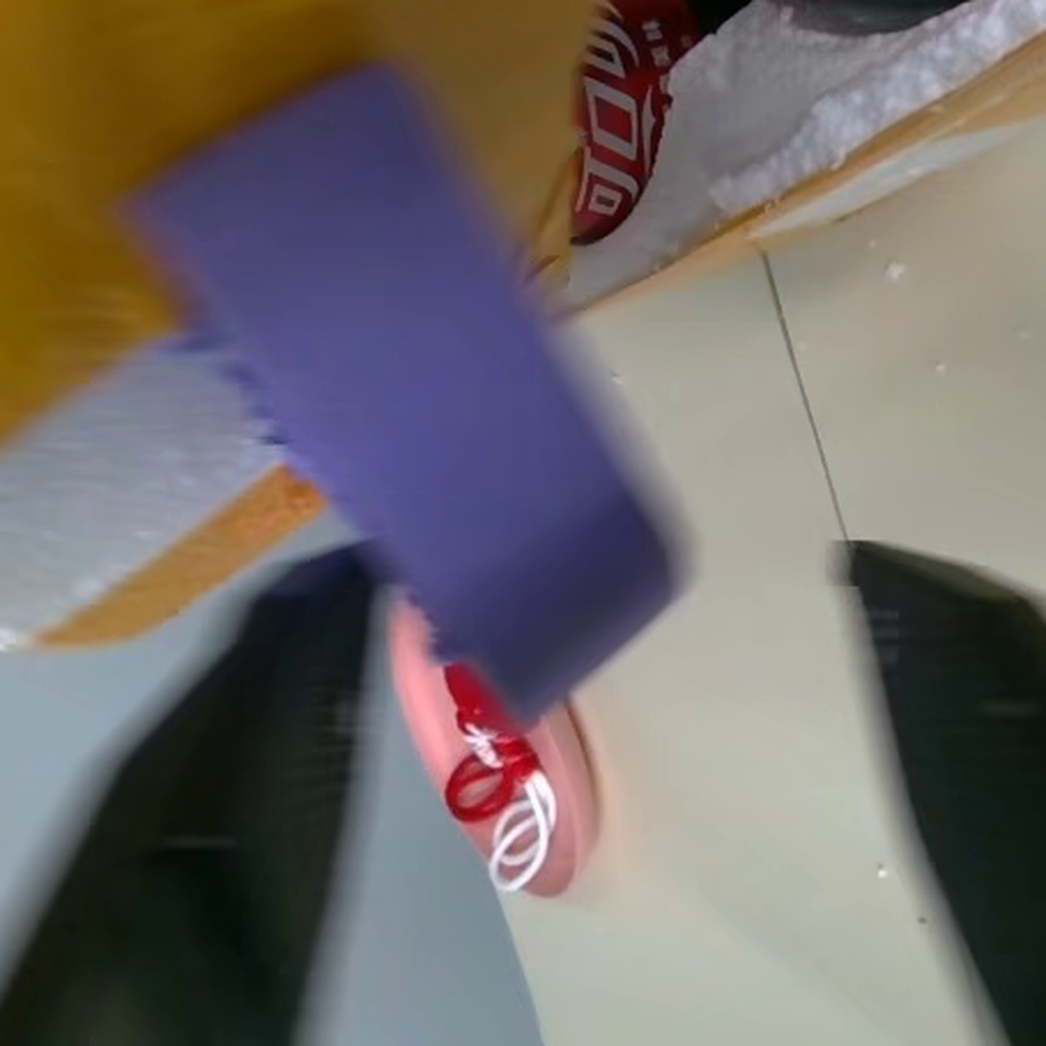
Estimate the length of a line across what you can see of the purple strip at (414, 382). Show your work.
True span ≈ 5.2 cm
Endpoints: (256, 125), (590, 670)
Span in pixels = sqrt((590 - 256)^2 + (670 - 125)^2) = 639 px
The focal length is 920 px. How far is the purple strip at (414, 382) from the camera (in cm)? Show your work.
Depth = focal length * true span / span in pixels = 920 * 5.2 / 639 = 7.5 cm
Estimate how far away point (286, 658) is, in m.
0.08
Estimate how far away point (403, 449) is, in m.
0.07
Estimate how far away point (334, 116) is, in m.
0.07
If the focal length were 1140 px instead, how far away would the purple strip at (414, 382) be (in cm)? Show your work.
Depth = focal length * true span / span in pixels = 1140 * 5.2 / 639 = 9.3 cm
